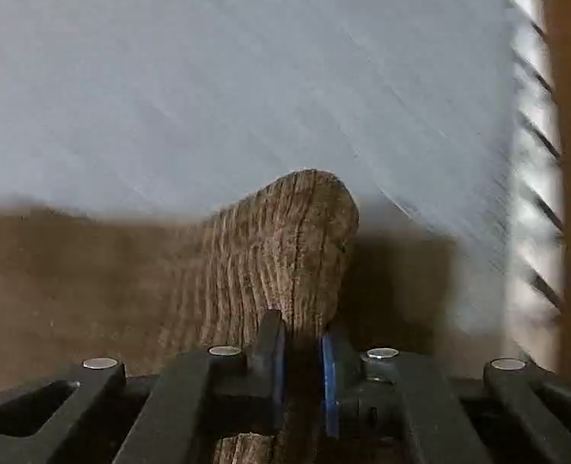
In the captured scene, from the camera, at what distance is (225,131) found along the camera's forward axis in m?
0.270

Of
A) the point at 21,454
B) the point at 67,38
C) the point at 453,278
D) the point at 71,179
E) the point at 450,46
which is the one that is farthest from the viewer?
the point at 67,38

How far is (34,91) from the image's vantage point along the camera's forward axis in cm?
36.9

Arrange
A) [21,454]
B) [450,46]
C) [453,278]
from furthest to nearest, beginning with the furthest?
1. [450,46]
2. [453,278]
3. [21,454]

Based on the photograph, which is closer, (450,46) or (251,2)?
(450,46)

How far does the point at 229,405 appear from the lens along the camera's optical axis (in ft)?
0.303

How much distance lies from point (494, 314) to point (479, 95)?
3.66 inches

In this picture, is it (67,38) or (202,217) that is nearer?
(202,217)

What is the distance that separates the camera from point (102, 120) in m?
0.316

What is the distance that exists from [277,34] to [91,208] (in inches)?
5.28

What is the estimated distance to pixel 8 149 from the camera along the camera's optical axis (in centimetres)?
35.1

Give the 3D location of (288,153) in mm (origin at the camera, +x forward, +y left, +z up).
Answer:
(247, -1, 34)

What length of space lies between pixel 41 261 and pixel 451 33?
228 millimetres

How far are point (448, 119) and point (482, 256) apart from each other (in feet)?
0.203

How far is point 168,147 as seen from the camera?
0.924 ft

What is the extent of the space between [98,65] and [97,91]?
0.024 m

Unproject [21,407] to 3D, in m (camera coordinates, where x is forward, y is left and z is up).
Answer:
(0.078, 0.040, -0.027)

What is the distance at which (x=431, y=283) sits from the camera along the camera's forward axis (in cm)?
19.5

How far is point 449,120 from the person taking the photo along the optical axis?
0.726ft

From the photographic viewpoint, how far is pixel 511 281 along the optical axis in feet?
0.609

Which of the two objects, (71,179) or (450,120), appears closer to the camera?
(450,120)

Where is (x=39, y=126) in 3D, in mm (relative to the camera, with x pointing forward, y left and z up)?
(346, 163, 67)

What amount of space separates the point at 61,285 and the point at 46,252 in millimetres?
26
